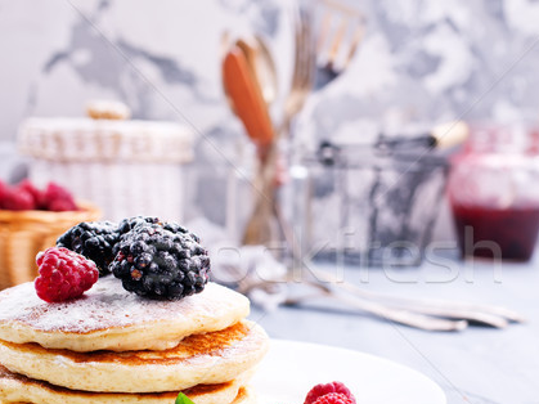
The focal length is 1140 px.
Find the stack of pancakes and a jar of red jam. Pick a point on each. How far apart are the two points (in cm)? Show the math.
Stack of pancakes: pixel (116, 362), depth ≈ 38.5 cm
Jar of red jam: pixel (501, 191), depth ≈ 86.7 cm
Offset in the image plane ≈ 22.2 cm
Depth offset = 86.7 - 38.5 = 48.2 cm
Total distance = sqrt(offset in the image plane^2 + depth offset^2) = sqrt(22.2^2 + 48.2^2) = 53.1 cm
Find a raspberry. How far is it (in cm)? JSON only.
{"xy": [63, 274], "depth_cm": 39.8}
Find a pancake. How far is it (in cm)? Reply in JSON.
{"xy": [142, 364], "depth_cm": 38.6}
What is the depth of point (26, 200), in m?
0.64
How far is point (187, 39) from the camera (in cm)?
90.9
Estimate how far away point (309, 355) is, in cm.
47.1
